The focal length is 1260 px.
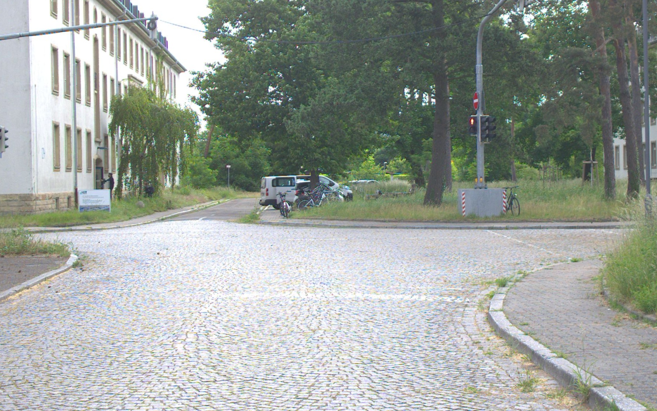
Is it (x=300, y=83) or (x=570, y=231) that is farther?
(x=300, y=83)

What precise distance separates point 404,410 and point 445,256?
1607cm

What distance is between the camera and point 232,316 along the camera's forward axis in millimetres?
14050

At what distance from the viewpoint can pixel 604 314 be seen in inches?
529

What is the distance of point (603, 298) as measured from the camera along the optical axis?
15.2m

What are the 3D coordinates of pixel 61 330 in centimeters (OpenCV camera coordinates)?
(-280, 130, 1324)

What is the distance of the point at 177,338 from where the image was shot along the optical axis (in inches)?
484

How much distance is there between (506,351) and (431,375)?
174 cm

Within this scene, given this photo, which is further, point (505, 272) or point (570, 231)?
point (570, 231)

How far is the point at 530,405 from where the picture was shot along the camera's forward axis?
883cm

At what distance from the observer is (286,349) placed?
11.4 m

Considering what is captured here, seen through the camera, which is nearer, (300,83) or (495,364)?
(495,364)

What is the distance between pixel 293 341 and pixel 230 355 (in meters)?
1.06

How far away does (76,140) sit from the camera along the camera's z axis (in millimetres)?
59859

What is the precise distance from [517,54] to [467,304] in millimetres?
29295

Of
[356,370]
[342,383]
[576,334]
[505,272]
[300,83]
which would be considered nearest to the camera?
[342,383]

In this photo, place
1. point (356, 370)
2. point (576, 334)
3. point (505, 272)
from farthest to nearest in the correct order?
point (505, 272)
point (576, 334)
point (356, 370)

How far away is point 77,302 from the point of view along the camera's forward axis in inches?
641

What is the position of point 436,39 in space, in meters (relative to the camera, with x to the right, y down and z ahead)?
(3.99, -6.09, 46.58)

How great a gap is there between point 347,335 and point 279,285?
560cm

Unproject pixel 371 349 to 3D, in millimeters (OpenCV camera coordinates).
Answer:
(392, 1303, 11513)

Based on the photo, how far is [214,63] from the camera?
61753 millimetres

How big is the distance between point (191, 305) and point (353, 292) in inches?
99.7
